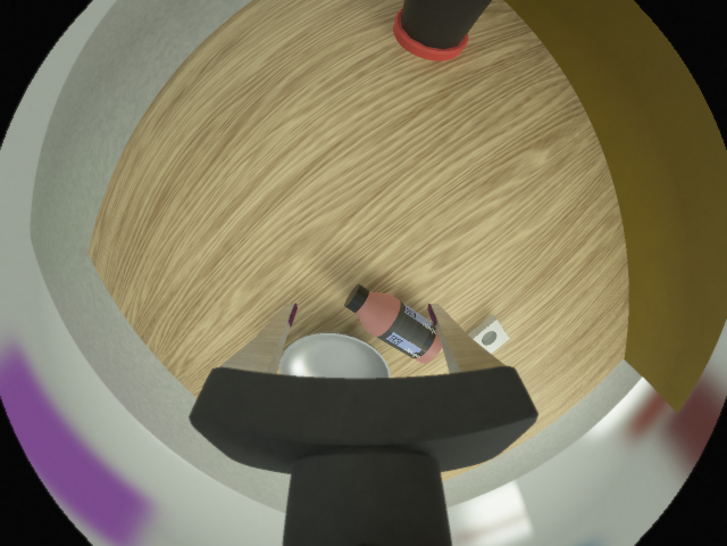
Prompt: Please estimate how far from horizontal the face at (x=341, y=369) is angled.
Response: About 0°

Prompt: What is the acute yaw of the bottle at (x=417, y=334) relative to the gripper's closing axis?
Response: About 36°

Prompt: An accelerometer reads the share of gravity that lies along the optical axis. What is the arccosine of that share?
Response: About 19°

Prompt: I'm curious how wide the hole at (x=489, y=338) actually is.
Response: About 2.5 cm

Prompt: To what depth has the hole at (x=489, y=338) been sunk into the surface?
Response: About 1.3 cm

